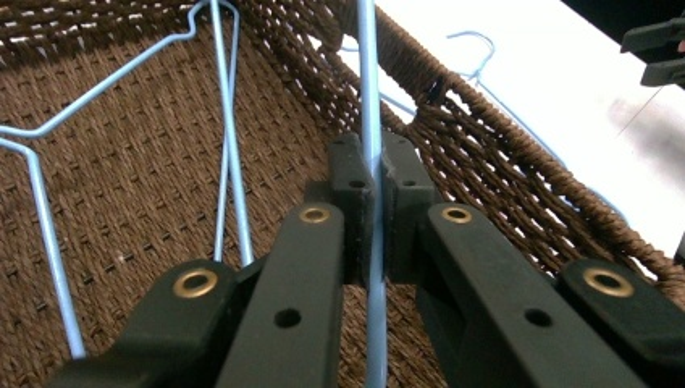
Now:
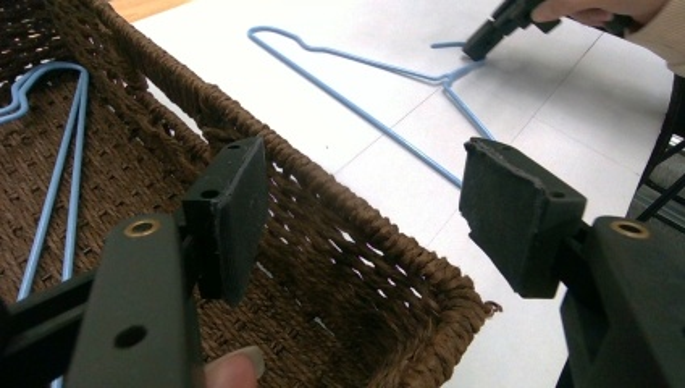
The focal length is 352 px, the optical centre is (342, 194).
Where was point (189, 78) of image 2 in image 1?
[436, 63]
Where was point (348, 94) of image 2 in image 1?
hidden
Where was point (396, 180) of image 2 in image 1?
hidden
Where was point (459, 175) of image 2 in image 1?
hidden
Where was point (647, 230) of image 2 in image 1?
on the gripper
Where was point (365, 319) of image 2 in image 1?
hidden
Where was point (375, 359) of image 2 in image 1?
hidden
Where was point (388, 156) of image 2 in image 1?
hidden
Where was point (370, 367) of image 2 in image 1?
hidden
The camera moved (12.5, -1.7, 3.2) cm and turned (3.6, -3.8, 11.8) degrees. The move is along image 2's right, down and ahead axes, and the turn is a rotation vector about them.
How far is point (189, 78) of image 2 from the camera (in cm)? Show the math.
Same point in image 1: (436, 63)
Lens distortion: small
Without the rotation = (436, 63) rotated by (-3.6, 3.8, -11.8) degrees = (432, 67)
Shift in x = 432 − 189 = 243 px
Pixels from centre = 432 − 342 = 90 px
Depth = (focal length × move right − pixels from centre × move ahead) / shift = (352 × 12.5 − 90 × 3.2) / 243 = (4400 − 288) / 243 = 4112 / 243 = 16.9 cm
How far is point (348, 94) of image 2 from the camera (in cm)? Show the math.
Same point in image 1: hidden, so can't triangulate
Estimated depth ≈ 34.7 cm
